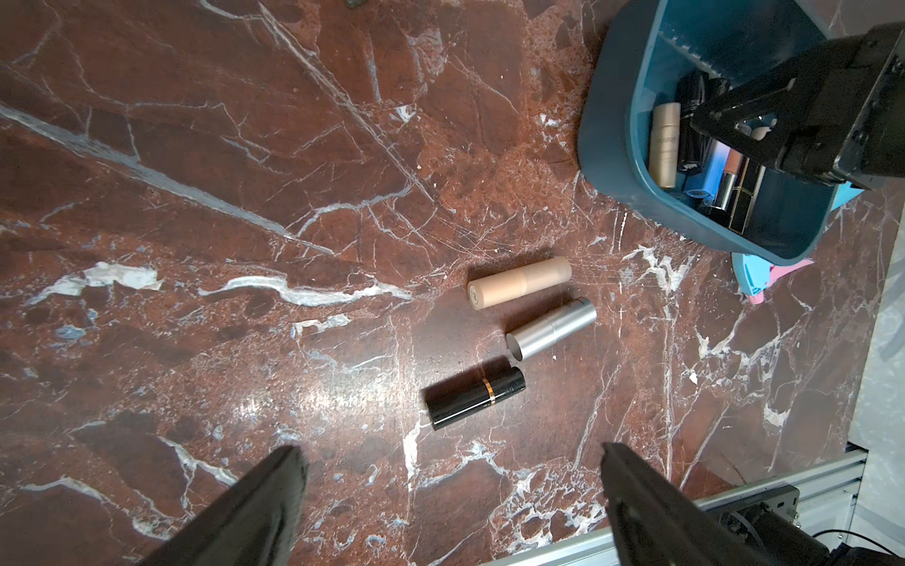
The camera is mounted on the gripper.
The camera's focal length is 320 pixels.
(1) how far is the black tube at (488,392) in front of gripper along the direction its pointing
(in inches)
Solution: The approach-axis offset between the TCP and the black tube at (488,392) is 4.6 inches.
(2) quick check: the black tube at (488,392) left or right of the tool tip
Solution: For alignment with the black tube at (488,392), the direction of travel is right.
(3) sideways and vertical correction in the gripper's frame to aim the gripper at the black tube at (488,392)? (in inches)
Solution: The alignment correction needed for the black tube at (488,392) in the end effector's frame is 1.1 inches to the right and 3.6 inches down.
